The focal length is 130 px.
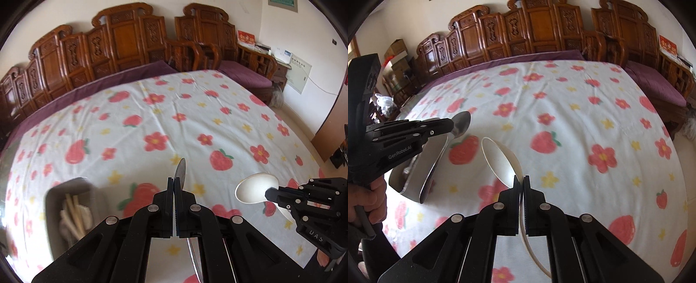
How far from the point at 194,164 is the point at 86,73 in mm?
1155

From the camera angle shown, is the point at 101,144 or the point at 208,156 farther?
the point at 101,144

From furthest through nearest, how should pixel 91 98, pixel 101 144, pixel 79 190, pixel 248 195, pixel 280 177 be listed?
pixel 91 98
pixel 101 144
pixel 280 177
pixel 79 190
pixel 248 195

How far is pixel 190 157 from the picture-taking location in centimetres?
26.6

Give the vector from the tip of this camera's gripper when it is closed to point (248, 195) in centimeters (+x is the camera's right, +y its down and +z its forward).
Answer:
(9.3, 2.4, 1.1)

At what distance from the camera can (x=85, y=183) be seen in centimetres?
18.6

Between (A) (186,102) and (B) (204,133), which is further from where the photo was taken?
(A) (186,102)

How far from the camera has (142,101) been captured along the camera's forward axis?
0.394 m

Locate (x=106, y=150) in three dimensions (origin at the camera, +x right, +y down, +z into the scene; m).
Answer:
(-0.155, 0.004, 0.280)

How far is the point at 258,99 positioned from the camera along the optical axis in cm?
42.1

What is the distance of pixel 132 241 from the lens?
0.166 ft

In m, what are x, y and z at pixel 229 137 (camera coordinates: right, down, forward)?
(0.132, -0.025, 0.297)

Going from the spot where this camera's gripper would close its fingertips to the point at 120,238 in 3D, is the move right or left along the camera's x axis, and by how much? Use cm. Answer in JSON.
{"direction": "left", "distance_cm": 3.0}

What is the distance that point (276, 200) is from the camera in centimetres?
12.0

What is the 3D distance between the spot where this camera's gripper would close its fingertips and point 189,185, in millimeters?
107

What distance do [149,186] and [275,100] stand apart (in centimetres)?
174.7

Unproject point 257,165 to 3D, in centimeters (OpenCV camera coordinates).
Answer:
(18.0, 3.7, 24.8)

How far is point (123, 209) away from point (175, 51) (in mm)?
984

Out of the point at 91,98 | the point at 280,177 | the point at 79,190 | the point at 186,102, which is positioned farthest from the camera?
the point at 91,98

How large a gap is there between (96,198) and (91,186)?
24mm

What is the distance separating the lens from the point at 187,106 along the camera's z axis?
37.0cm

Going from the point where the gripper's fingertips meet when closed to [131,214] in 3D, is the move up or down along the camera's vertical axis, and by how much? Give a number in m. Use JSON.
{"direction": "down", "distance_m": 0.075}

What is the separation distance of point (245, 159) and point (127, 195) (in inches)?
9.74

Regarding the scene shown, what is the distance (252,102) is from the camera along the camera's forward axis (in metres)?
0.404

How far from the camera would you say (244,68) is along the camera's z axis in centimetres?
93.4

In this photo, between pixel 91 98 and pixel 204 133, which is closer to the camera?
pixel 204 133

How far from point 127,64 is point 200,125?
98.6 cm
